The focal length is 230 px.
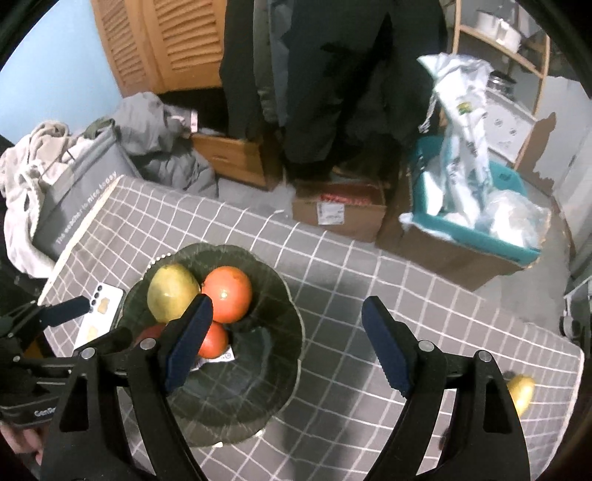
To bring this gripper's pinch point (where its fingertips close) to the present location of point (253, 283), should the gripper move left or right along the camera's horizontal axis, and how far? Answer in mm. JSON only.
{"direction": "left", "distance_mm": 40}

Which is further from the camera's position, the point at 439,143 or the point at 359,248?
the point at 439,143

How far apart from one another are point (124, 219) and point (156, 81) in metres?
0.597

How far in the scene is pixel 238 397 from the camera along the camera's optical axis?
21.1 cm

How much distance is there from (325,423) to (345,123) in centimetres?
55.9

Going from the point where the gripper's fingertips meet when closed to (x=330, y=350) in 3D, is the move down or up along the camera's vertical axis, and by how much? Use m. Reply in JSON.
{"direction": "down", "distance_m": 0.083}

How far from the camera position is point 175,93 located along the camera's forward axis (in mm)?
693

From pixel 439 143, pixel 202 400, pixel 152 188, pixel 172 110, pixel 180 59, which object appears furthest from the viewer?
pixel 172 110

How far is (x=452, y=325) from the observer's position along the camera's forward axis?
0.721ft

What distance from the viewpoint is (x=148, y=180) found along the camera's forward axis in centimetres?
68.7

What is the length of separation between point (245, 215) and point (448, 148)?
0.386 metres

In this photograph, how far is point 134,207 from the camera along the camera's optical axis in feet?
1.245

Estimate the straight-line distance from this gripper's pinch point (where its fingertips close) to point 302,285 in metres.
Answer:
0.150

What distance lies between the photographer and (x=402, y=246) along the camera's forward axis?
1.455 ft

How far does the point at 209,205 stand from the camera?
0.348m

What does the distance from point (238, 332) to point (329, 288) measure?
12.4 centimetres

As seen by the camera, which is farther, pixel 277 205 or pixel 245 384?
pixel 277 205

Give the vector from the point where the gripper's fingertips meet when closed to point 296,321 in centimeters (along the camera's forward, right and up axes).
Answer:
(9.9, 0.9, -5.0)

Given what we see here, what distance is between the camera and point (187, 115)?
29.06 inches

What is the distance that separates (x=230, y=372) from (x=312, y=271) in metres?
0.159

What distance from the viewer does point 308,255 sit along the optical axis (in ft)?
0.939

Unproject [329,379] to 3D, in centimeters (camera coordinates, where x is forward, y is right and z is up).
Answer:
(20.1, 4.4, -14.5)

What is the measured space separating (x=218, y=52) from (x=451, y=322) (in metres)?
0.755

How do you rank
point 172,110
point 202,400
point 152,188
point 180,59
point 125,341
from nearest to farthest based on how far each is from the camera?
1. point 125,341
2. point 202,400
3. point 152,188
4. point 180,59
5. point 172,110

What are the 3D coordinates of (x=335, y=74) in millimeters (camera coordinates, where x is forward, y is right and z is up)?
(314, 86, 286)

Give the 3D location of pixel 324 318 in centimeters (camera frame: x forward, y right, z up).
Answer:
(24.8, 4.4, -9.1)

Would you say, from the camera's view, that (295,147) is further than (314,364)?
Yes
